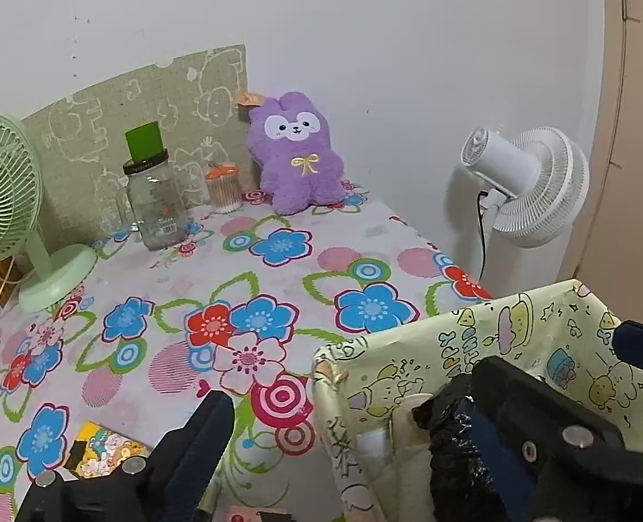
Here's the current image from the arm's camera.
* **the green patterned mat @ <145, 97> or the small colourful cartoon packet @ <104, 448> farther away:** the green patterned mat
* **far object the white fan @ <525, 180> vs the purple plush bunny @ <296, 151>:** the white fan
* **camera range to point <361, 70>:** 0.59 meters
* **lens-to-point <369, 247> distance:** 0.43 meters
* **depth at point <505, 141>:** 0.59 meters
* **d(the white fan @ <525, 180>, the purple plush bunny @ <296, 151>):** 0.46 meters
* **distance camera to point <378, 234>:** 0.46 meters
